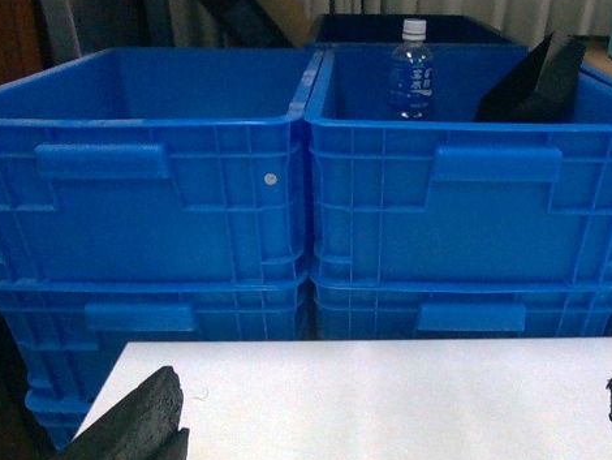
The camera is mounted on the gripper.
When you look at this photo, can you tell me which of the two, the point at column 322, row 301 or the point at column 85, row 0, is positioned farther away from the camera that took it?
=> point at column 85, row 0
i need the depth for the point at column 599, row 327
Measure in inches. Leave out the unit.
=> 19.6
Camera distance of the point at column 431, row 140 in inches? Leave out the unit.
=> 16.6
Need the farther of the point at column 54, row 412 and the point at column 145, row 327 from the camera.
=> point at column 54, row 412
